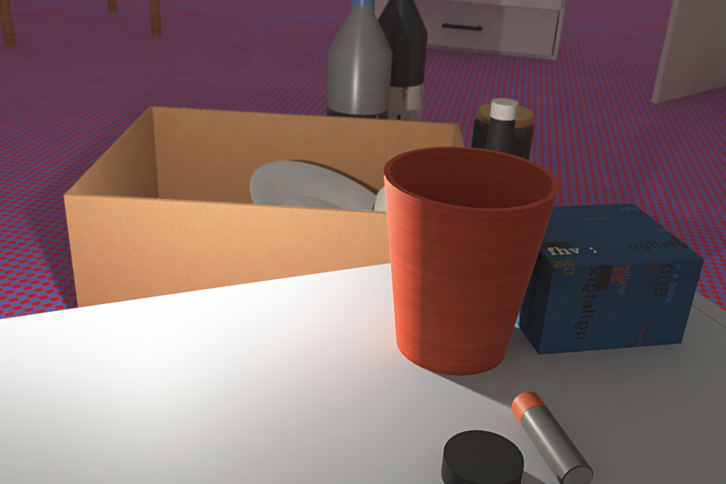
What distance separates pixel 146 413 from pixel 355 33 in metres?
0.781

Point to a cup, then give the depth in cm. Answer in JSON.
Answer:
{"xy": [462, 251], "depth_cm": 35.0}

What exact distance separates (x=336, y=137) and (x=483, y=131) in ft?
0.793

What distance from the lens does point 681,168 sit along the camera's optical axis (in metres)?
1.407

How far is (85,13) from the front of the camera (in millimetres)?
2398

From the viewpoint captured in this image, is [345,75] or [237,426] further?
[345,75]

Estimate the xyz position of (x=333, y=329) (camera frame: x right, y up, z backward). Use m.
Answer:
(-0.016, -0.047, -0.423)

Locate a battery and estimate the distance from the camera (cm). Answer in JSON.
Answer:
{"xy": [551, 440], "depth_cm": 33.0}

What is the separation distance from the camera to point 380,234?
753 millimetres

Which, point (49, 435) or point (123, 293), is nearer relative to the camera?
point (49, 435)

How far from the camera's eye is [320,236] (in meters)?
0.756

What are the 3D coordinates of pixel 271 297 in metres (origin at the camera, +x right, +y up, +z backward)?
(-0.053, -0.032, -0.450)

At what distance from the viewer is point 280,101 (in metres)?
1.657

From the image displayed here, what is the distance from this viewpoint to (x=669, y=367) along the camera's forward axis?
40.7 cm

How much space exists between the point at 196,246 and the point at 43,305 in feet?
0.794

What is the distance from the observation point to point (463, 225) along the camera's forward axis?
342mm

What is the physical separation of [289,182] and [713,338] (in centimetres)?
58.7

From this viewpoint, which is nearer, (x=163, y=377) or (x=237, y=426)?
(x=237, y=426)

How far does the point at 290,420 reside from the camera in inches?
13.90
